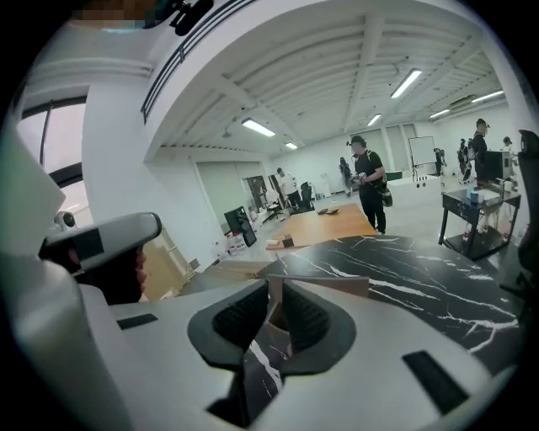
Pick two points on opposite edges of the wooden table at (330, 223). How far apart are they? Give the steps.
Real span ≈ 103.6 cm
Endpoints: (277, 232), (365, 218)
Span in the image = sqrt((365 - 277)^2 + (232 - 218)^2) = 89 px
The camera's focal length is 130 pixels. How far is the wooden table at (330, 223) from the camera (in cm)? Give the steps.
Distance = focal length * real span / span in the image = 130 * 103.6 / 89 = 151.3 cm
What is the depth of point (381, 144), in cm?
418.0
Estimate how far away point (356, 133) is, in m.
4.418
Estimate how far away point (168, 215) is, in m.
2.212
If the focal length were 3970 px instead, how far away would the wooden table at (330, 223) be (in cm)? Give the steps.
Distance = focal length * real span / span in the image = 3970 * 103.6 / 89 = 4621.3 cm
